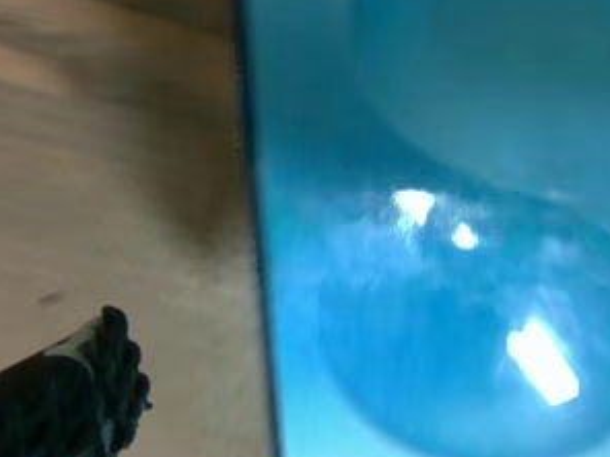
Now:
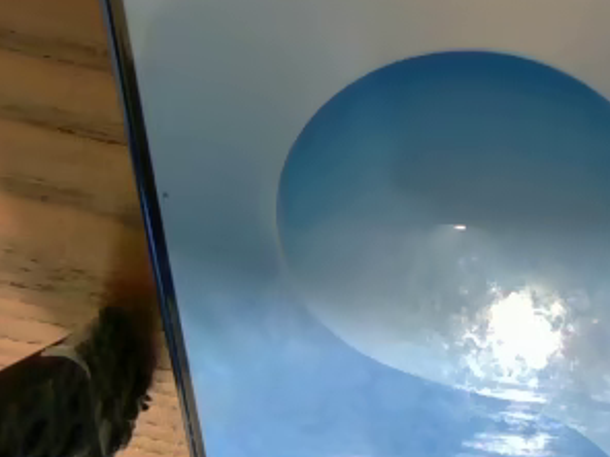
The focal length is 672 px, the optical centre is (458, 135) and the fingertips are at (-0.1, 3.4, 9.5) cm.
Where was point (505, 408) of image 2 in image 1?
[542, 209]
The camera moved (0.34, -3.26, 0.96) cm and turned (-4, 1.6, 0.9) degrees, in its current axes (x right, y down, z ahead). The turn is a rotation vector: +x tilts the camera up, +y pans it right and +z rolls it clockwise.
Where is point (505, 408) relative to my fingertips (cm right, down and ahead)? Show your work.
In image 1: (542, 209)
Lens distortion: small
Corrected for the turn = (542, 209) rotated by (4, -1.6, -0.9) degrees = (523, 160)
Disparity in y = 160 − 408 = -248 px
Pixels from centre = 160 − 135 = 25 px
Depth = (focal length × move down − pixels from centre × move ahead) / disparity = (672 × (-3.26) − 25 × 0.96) / (-248) = (-2190.72 − 24) / (-248) = -2214.72 / (-248) = 8.9 cm
Right of the camera = (x − centre x) × depth / focal length = (505 − 458) × 8.9 / 672 = 0.6 cm
Down from the camera = (y − centre y) × depth / focal length = (408 − 135) × 8.9 / 672 = 3.6 cm
Offset = (right, down, depth) − fingertips = (0.6, 3.6, 8.9) − (-0.1, 3.4, 9.5) = (0.7, 0.2, -0.6) cm
Is that point where the fingertips would close? yes
